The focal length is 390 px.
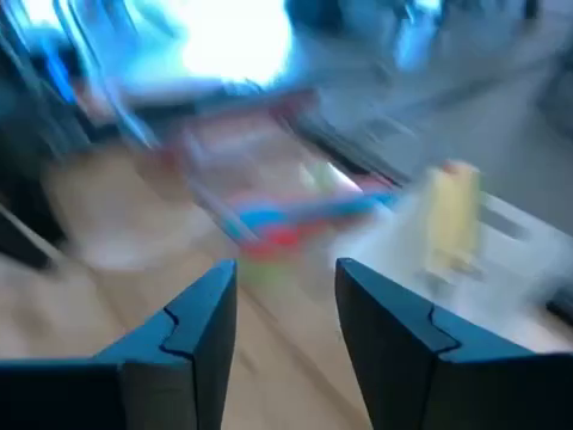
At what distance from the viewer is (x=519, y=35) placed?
11.579ft

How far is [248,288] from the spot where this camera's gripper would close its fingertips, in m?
0.281

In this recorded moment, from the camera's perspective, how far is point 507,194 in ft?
6.532

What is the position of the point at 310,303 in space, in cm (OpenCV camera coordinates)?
(2.3, 8.6, 38.1)

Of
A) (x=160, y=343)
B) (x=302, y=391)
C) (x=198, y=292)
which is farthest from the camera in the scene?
(x=302, y=391)

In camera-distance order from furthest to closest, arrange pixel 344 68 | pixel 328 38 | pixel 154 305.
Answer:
pixel 328 38 > pixel 344 68 > pixel 154 305

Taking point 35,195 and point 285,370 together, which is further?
point 285,370

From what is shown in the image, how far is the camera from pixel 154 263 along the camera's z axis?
1.272 ft

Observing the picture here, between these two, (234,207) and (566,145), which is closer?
(234,207)

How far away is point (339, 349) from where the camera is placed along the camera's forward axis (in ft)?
1.156

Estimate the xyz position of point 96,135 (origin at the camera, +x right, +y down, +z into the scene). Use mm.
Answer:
(-264, -110, 517)

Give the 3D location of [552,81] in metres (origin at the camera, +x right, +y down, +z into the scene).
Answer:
(1.775, -0.893, 2.718)

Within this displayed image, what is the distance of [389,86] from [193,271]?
2612 millimetres

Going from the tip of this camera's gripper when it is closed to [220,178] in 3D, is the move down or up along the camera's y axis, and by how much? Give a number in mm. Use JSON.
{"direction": "up", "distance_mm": 64}

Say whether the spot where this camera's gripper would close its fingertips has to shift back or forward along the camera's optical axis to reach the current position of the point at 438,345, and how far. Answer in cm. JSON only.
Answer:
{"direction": "back", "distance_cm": 4.6}

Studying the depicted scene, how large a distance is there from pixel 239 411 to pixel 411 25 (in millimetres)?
3533

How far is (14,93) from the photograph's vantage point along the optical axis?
20.4cm

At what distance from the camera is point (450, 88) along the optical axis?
9.101ft

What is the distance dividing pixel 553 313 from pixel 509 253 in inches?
3.05

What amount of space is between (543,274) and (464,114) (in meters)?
2.464

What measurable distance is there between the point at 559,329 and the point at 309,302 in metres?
0.247

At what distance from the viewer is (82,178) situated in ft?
1.514

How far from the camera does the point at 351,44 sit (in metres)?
3.180

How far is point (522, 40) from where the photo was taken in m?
3.469

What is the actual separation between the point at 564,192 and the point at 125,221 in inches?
89.84

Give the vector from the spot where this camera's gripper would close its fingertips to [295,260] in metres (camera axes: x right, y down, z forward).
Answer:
(0.006, 0.031, 0.305)

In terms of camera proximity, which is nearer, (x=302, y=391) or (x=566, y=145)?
(x=302, y=391)
